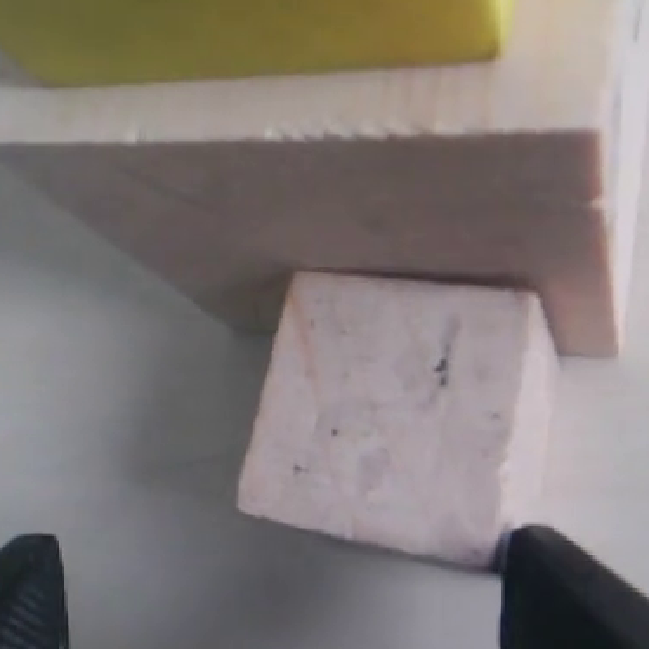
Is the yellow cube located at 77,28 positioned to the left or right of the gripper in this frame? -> I'd say left.
